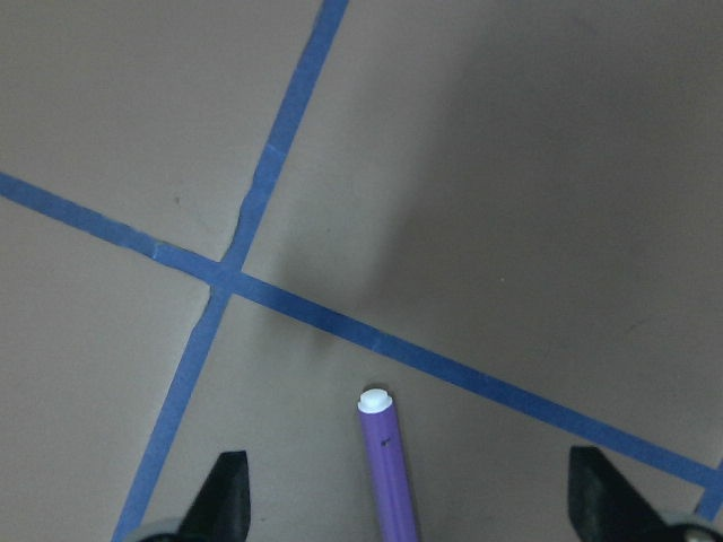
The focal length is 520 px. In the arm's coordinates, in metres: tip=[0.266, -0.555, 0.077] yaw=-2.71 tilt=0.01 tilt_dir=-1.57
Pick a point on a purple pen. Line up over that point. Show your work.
Purple pen: pixel (377, 412)
Where the gripper would land: (393, 387)
Gap right in the image ≈ -0.007 m
Gap up in the image ≈ -0.007 m
Image right, in the arm's axes = (cos(yaw), sin(yaw)) = (cos(-2.71), sin(-2.71)) = (-0.908, -0.418)
Image up, in the arm's axes = (-sin(yaw), cos(yaw)) = (0.418, -0.908)
Move = gap right * image right + gap up * image up = -0.007 * (-0.908, -0.418) + (-0.007) * (0.418, -0.908) = (0.003, 0.009) m
New position = tip + move = (0.266, -0.555) + (0.003, 0.009) = (0.269, -0.546) m
Length of the move = sqrt(0.003^2 + 0.009^2) = 0.009 m
Lined up before moving (within 0.02 m)? 0.009 < 0.02, so yes
